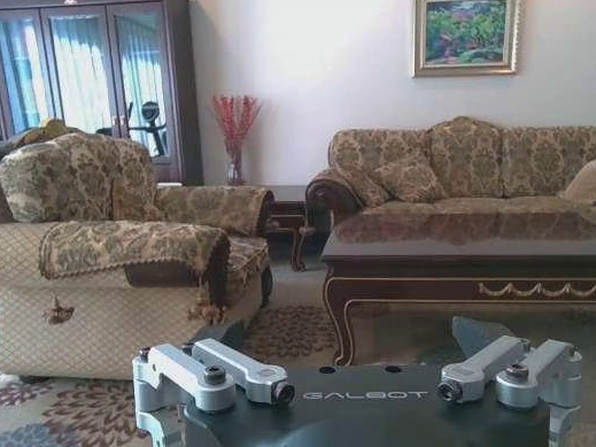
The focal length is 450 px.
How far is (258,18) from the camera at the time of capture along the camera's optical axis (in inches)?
146.62

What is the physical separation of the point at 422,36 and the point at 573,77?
48.84 inches

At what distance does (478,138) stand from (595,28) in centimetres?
125.4

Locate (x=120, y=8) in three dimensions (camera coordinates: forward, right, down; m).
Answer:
(3.465, -1.331, -1.614)

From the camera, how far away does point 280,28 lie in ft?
12.17

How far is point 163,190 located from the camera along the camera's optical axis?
104.27 inches

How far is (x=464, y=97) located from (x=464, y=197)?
858mm

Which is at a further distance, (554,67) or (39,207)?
(554,67)

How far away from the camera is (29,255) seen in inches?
63.83

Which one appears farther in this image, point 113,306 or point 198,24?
point 198,24

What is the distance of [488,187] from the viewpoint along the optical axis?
336.0 cm

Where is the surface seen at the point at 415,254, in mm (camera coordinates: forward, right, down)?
(1752, 461, 122)

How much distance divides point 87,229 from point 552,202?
112.68 inches

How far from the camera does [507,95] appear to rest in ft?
11.57

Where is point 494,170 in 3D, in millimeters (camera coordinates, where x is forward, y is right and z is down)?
(3357, 1500, -403)

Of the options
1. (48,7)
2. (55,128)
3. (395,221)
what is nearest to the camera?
(55,128)

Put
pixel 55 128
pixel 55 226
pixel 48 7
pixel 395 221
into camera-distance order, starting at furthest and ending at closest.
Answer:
pixel 48 7 → pixel 395 221 → pixel 55 128 → pixel 55 226

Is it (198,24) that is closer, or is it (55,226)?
(55,226)

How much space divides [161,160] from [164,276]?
224.8 cm

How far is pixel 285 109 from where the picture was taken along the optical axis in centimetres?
384.4

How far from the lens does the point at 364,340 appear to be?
217.0 cm

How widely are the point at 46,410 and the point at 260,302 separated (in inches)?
42.58

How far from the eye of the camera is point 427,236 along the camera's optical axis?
6.693 feet
